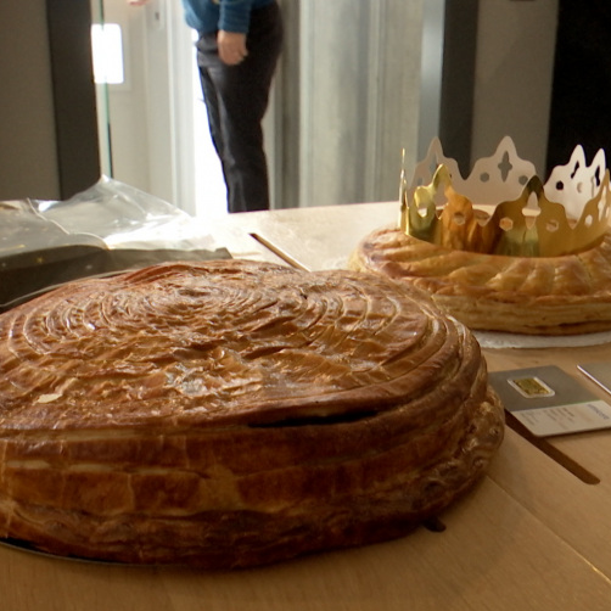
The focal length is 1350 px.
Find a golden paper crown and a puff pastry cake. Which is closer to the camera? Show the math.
Golden paper crown: pixel (508, 203), depth ~ 98.3 cm
Puff pastry cake: pixel (206, 416), depth ~ 68.1 cm
Comparison: 68.1 < 98.3
Closer to the camera: puff pastry cake
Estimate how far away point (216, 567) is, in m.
0.67
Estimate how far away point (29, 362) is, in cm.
73.3
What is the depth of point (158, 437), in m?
0.68
